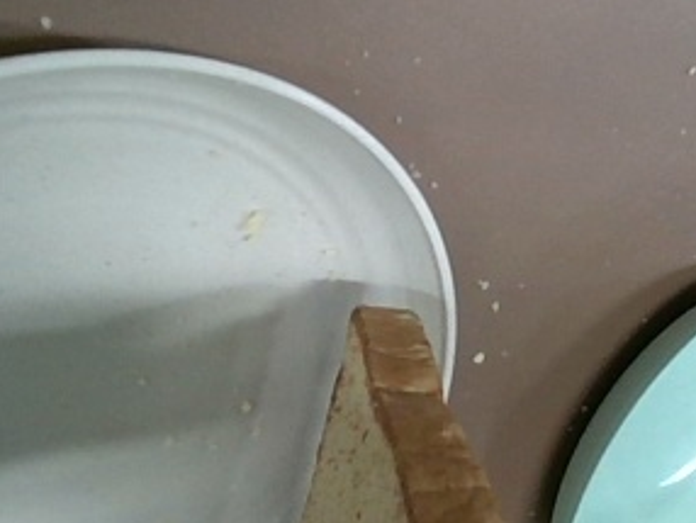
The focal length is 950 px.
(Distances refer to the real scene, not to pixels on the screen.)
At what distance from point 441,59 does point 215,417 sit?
0.381 ft

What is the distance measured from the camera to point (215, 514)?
27.9 cm

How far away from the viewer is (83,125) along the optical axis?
8.15 inches

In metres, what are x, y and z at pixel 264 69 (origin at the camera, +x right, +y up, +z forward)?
(-0.019, 0.047, 0.237)

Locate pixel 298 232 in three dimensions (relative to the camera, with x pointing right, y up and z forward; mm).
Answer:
(-12, 8, 252)

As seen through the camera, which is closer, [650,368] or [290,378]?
[290,378]

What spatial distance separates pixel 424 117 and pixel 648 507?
263 mm

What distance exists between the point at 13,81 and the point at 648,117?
8.57 inches

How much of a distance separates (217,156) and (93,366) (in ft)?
0.193

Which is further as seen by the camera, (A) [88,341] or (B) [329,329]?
(B) [329,329]

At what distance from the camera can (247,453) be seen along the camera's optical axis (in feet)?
0.907

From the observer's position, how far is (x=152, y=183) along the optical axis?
0.224 m

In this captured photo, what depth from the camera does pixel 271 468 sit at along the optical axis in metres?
0.284

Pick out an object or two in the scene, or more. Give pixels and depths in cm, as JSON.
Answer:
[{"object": "beige plate", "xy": [15, 317], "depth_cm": 22.2}]

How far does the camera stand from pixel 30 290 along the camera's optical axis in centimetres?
22.1

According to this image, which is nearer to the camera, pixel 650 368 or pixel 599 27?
pixel 599 27

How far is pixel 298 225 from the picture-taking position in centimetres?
25.0

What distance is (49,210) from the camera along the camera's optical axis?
0.703 feet
